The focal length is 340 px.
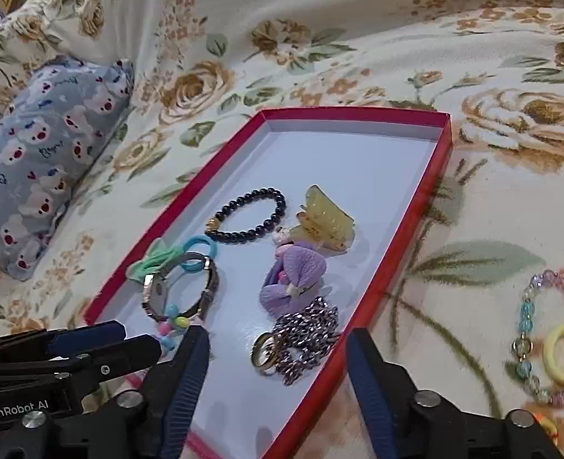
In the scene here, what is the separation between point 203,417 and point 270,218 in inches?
6.37

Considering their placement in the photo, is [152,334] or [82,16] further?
[82,16]

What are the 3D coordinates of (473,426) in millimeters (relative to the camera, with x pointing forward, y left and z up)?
(67, -50, -50)

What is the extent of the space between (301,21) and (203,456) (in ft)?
1.772

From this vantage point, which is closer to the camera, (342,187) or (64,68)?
(342,187)

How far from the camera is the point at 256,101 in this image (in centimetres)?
47.6

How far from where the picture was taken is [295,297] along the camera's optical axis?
200 millimetres

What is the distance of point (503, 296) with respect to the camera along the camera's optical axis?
0.504ft

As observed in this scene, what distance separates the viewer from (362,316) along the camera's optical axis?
16.7 centimetres

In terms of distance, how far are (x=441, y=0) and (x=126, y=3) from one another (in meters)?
0.623

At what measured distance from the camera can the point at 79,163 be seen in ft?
2.129

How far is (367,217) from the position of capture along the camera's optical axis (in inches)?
9.37

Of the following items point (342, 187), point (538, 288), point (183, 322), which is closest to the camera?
point (538, 288)

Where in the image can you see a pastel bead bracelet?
[527,337]

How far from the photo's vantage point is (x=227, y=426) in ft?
0.567

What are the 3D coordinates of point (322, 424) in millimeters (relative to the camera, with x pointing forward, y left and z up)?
(150, -21, -97)

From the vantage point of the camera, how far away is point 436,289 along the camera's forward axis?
0.178 m

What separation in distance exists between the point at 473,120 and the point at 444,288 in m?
0.160
